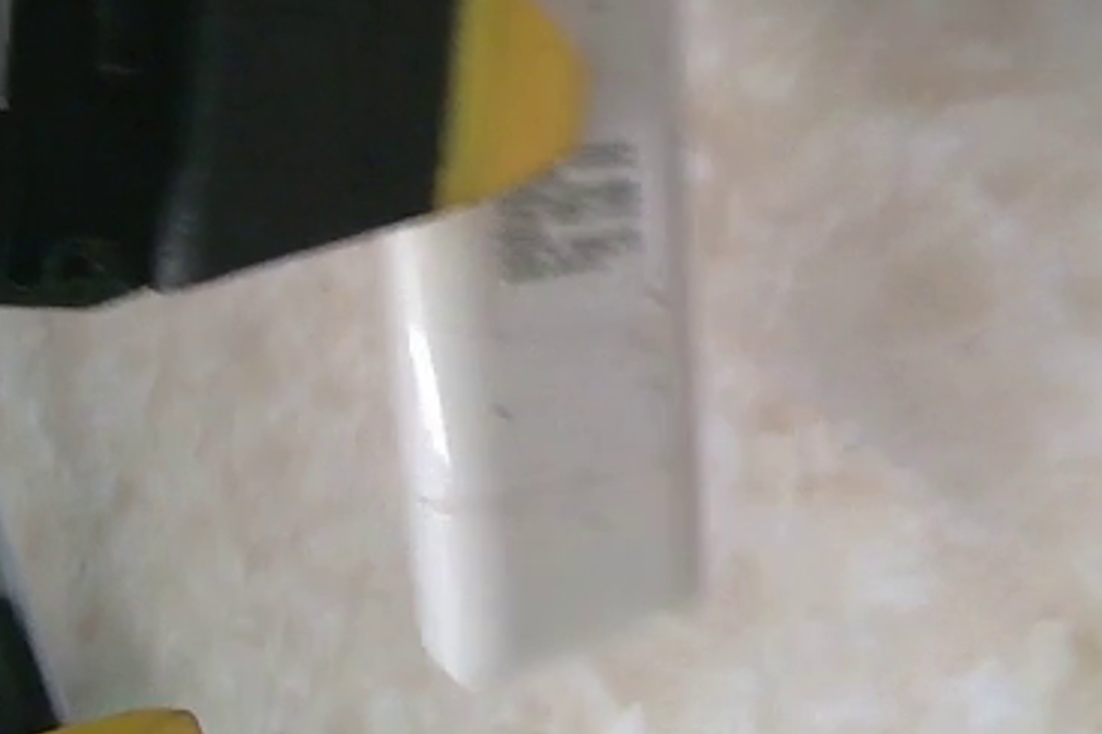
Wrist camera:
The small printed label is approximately 18 millimetres in width.
